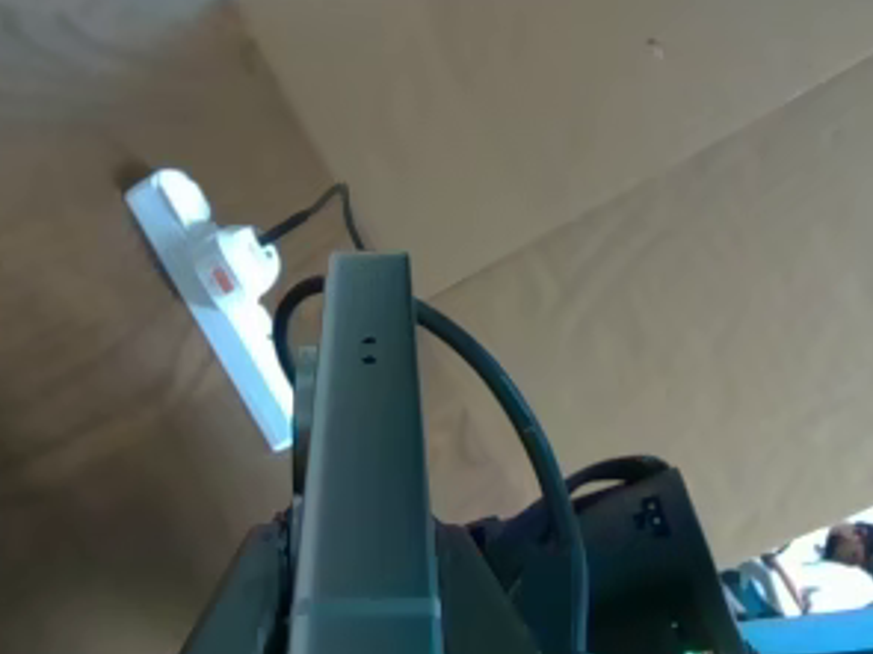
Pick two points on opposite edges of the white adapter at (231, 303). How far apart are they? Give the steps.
Real size ≈ 6.3 cm
Edges: (199, 323), (277, 276)
Size in pixels = √((277 − 199)² + (323 − 276)²) = 91 px
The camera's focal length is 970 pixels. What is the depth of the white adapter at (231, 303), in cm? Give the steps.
Distance from the camera = focal length × real size / size in pixels = 970 × 6.3 / 91 = 67.2 cm
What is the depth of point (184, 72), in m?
0.867
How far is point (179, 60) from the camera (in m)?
0.865
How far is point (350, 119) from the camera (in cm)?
106.3
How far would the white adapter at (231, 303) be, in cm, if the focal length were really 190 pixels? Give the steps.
Distance from the camera = focal length × real size / size in pixels = 190 × 6.3 / 91 = 13.2 cm
